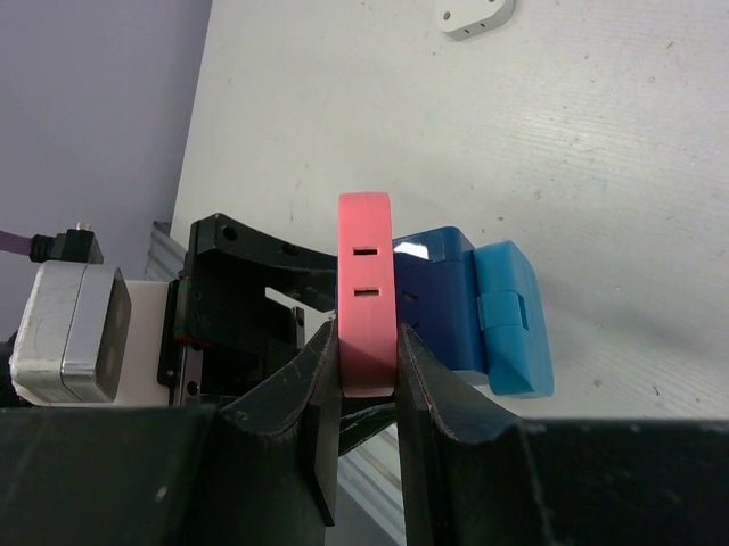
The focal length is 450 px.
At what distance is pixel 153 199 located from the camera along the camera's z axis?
0.653 meters

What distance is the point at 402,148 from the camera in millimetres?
369

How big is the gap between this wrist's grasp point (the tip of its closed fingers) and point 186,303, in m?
0.094

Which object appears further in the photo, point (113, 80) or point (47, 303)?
point (113, 80)

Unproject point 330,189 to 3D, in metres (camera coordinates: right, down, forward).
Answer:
(-0.041, -0.086, 0.426)

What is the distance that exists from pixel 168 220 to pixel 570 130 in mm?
594

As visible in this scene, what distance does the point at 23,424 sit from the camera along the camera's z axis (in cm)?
3.4

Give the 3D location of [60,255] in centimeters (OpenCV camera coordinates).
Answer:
(-10.6, -0.8, 15.1)

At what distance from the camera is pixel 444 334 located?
6.76 inches

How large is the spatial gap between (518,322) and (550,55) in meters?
0.207

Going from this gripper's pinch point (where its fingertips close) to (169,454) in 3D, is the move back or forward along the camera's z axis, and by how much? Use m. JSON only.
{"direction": "back", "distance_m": 0.111}

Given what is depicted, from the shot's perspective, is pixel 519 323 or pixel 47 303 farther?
pixel 519 323

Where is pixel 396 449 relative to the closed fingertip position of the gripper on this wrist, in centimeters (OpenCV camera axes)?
(2.1, 12.4, 22.4)

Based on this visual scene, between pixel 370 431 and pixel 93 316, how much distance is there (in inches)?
5.81

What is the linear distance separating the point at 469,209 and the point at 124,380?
0.246 meters

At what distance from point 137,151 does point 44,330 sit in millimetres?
557

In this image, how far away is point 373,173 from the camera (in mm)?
391

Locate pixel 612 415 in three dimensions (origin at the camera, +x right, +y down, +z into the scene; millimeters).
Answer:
(143, 82, 267)

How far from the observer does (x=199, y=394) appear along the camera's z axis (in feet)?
0.640

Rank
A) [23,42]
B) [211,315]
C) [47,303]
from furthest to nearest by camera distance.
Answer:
[23,42] > [211,315] > [47,303]

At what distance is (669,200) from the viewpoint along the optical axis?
24.6 centimetres

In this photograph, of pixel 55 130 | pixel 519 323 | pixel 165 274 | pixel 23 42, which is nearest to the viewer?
pixel 519 323

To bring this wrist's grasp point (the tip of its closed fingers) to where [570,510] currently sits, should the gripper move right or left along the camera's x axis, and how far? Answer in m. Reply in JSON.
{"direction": "right", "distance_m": 0.017}

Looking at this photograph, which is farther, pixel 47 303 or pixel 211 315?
pixel 211 315

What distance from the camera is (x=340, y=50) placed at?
417 mm

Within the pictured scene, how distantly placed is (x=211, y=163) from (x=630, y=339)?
1.675 ft

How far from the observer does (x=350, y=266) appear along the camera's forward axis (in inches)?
5.21
